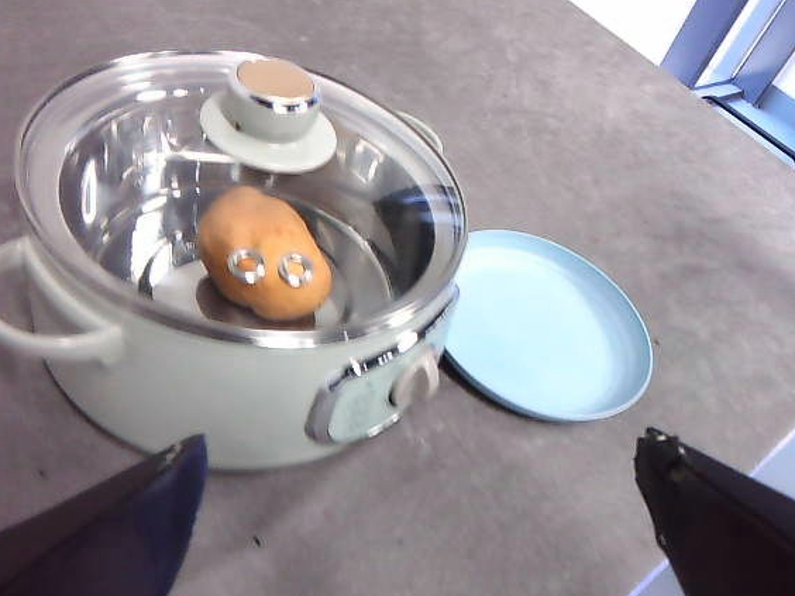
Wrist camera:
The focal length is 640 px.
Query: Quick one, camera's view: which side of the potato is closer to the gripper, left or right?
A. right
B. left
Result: A
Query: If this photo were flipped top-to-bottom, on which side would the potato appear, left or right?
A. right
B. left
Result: B
